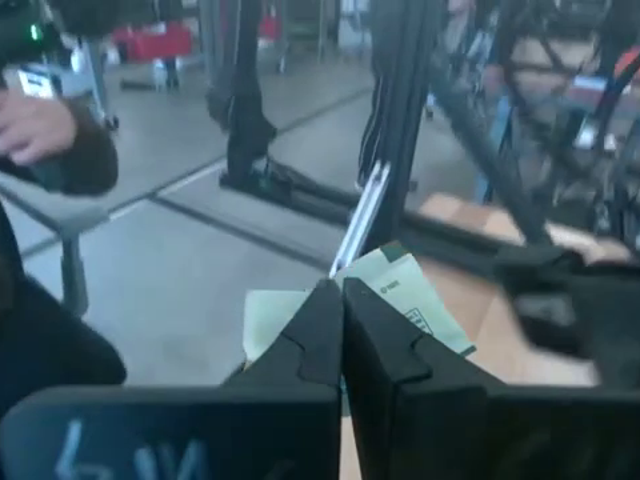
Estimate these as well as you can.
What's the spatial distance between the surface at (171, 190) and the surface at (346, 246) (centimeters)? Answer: 227.0 centimeters
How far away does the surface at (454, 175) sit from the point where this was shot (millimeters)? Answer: 2542 millimeters
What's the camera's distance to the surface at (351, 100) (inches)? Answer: 172.9 inches
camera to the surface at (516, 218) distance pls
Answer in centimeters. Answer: 48.5 centimeters
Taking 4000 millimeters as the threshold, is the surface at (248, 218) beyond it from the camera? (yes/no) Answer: no
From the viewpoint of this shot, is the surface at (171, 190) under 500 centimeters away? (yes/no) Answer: yes
